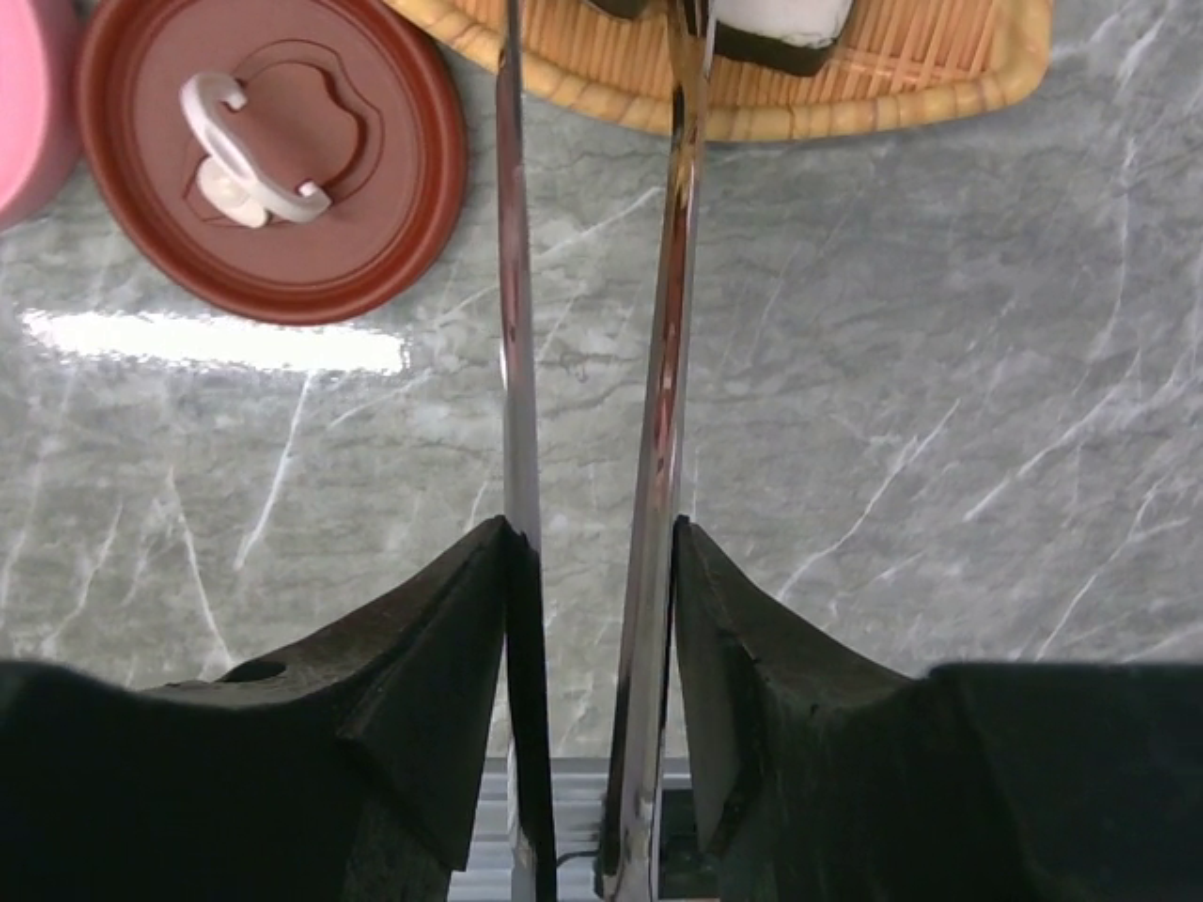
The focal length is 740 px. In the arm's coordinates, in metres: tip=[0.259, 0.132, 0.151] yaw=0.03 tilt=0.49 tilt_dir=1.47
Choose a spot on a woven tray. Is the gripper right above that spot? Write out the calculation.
Woven tray: at (912, 61)
Where the gripper would land: (581, 354)
Offset right in the picture ≈ 0.103 m
Offset up in the picture ≈ 0.097 m
Picture right, in the arm's axes = (cos(yaw), sin(yaw)) = (cos(0.03), sin(0.03)) = (1.000, 0.030)
Picture up, in the arm's axes = (-sin(yaw), cos(yaw)) = (-0.030, 1.000)
Move = offset right · picture right + offset up · picture up = 0.103 · (1.000, 0.030) + 0.097 · (-0.030, 1.000) = (0.100, 0.100) m
Target = tip + move = (0.259, 0.132) + (0.100, 0.100) = (0.359, 0.232) m
Distance to move = √(0.100² + 0.100²) = 0.141 m
Lined up (within 0.02 m)? 0.141 ≥ 0.02, so no
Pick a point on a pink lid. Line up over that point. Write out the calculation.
Pink lid: at (40, 55)
Where the gripper would land: (581, 354)
Offset right in the picture ≈ -0.154 m
Offset up in the picture ≈ 0.100 m
Picture right, in the arm's axes = (cos(yaw), sin(yaw)) = (cos(0.03), sin(0.03)) = (1.000, 0.030)
Picture up, in the arm's axes = (-sin(yaw), cos(yaw)) = (-0.030, 1.000)
Move = offset right · picture right + offset up · picture up = -0.154 · (1.000, 0.030) + 0.100 · (-0.030, 1.000) = (-0.157, 0.095) m
Target = tip + move = (0.259, 0.132) + (-0.157, 0.095) = (0.102, 0.227) m
Distance to move = √((-0.157)² + 0.095²) = 0.184 m
Lined up before moving (within 0.02 m)? 0.184 ≥ 0.02, so no
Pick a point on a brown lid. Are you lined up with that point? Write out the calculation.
Brown lid: at (352, 111)
Where the gripper would land: (581, 354)
Offset right in the picture ≈ -0.070 m
Offset up in the picture ≈ 0.084 m
Picture right, in the arm's axes = (cos(yaw), sin(yaw)) = (cos(0.03), sin(0.03)) = (1.000, 0.030)
Picture up, in the arm's axes = (-sin(yaw), cos(yaw)) = (-0.030, 1.000)
Move = offset right · picture right + offset up · picture up = -0.070 · (1.000, 0.030) + 0.084 · (-0.030, 1.000) = (-0.073, 0.082) m
Target = tip + move = (0.259, 0.132) + (-0.073, 0.082) = (0.186, 0.214) m
Distance to move = √((-0.073)² + 0.082²) = 0.110 m
Lined up (within 0.02 m)? 0.110 ≥ 0.02, so no
